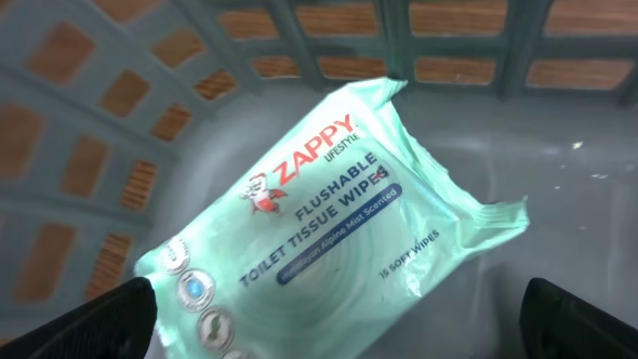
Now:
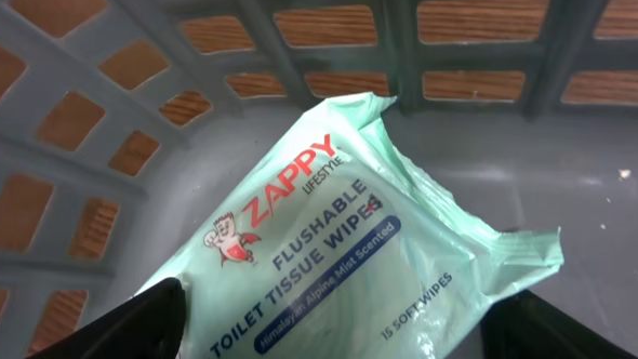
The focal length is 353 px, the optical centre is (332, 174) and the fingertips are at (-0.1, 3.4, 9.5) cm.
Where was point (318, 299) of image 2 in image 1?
[331, 244]
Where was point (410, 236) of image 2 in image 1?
[408, 200]
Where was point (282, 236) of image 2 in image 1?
[305, 194]
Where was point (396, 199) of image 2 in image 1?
[400, 170]
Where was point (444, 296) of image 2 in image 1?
[432, 248]
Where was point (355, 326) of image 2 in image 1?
[359, 266]
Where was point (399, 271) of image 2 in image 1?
[397, 227]
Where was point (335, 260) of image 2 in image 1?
[347, 215]
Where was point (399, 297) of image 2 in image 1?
[396, 247]
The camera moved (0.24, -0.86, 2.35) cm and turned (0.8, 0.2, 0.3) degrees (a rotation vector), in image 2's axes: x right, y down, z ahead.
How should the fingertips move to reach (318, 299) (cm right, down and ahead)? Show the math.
Match in image 1: (331, 244)
Lens distortion: small
Corrected for the turn = (331, 244) rotated by (-0.8, -0.2, -0.3) degrees = (330, 249)
Shift in y = 249 - 299 = -50 px
Pixels from centre = 249 - 174 = 75 px
Depth = (focal length * move down - pixels from centre * move ahead) / shift = (353 * (-0.86) - 75 * 2.35) / (-50) = (-303.58 - 176.25) / (-50) = -479.83 / (-50) = 9.6 cm
Right of the camera = (x - centre x) * depth / focal length = (318 - 332) * 9.6 / 353 = -0.4 cm
Down from the camera = (y - centre y) * depth / focal length = (299 - 174) * 9.6 / 353 = 3.4 cm
From the fingertips = (right, down, depth) - fingertips = (-0.4, 3.4, 9.6) - (-0.1, 3.4, 9.5) = (-0.3, 0.0, 0.1) cm
Between the fingers? yes
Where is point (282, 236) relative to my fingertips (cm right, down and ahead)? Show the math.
Match in image 1: (305, 194)
Lens distortion: small
Corrected for the turn = (305, 194) rotated by (-0.8, -0.2, -0.3) degrees = (304, 199)
Shift in y = 199 - 236 = -37 px
Pixels from centre = 199 - 174 = 25 px
Depth = (focal length * move down - pixels from centre * move ahead) / shift = (353 * (-0.86) - 25 * 2.35) / (-37) = (-303.58 - 58.75) / (-37) = -362.33 / (-37) = 9.8 cm
Right of the camera = (x - centre x) * depth / focal length = (282 - 332) * 9.8 / 353 = -1.4 cm
Down from the camera = (y - centre y) * depth / focal length = (236 - 174) * 9.8 / 353 = 1.7 cm
From the fingertips = (right, down, depth) - fingertips = (-1.4, 1.7, 9.8) - (-0.1, 3.4, 9.5) = (-1.3, -1.7, 0.3) cm
Between the fingers? maybe
